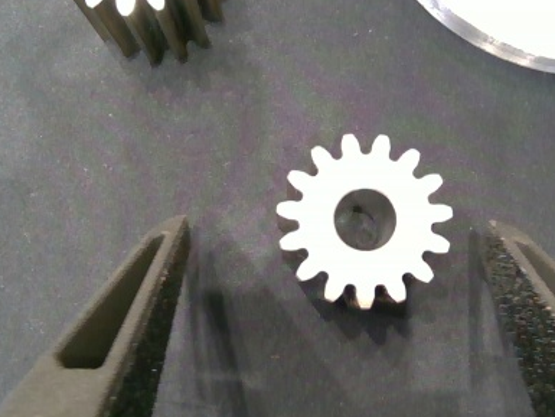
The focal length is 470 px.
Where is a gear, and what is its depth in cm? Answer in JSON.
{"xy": [359, 176], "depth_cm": 10.9}
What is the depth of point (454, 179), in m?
0.14
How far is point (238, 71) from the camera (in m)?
0.14
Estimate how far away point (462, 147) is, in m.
0.14
